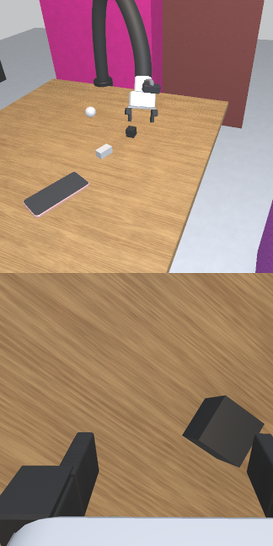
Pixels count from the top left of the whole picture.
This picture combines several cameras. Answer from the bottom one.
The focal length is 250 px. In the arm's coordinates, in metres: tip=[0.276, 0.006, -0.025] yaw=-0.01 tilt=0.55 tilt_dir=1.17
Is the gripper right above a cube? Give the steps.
Cube: at (223, 429)
Going straight down, the gripper lands at: (155, 443)
Offset right in the image ≈ 0.032 m
Offset up in the image ≈ 0.010 m
Image right, in the arm's axes = (cos(yaw), sin(yaw)) = (cos(-0.01), sin(-0.01)) = (1.000, -0.010)
Image up, in the arm's axes = (-sin(yaw), cos(yaw)) = (0.010, 1.000)
Move = offset right × image right + offset up × image up = 0.032 × (1.000, -0.010) + 0.010 × (0.010, 1.000) = (0.032, 0.010) m
Target = tip + move = (0.276, 0.006) + (0.032, 0.010) = (0.308, 0.016) m
Length of the move = √(0.032² + 0.010²) = 0.034 m
Lined up (within 0.02 m)? 0.034 ≥ 0.02, so no
